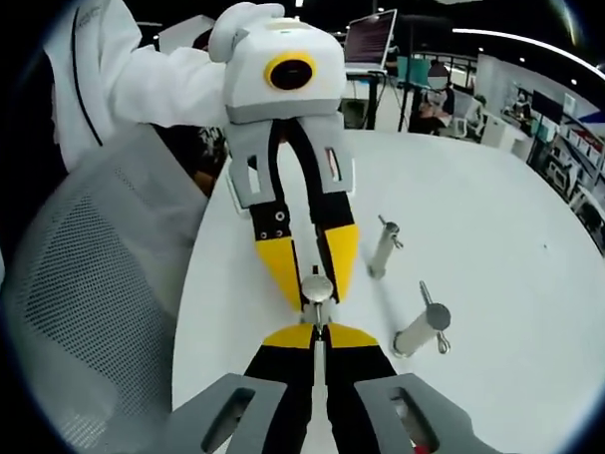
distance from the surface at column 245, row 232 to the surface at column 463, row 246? 0.281 m
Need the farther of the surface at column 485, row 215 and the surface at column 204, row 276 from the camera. The surface at column 485, row 215
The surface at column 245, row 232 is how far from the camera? 0.251 m
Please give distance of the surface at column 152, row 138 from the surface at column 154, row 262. 0.172 m
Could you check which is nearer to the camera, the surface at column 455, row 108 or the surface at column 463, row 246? The surface at column 463, row 246
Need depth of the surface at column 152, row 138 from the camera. 0.224 m
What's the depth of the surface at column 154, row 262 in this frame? 0.202 m
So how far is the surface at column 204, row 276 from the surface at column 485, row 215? 0.427 m
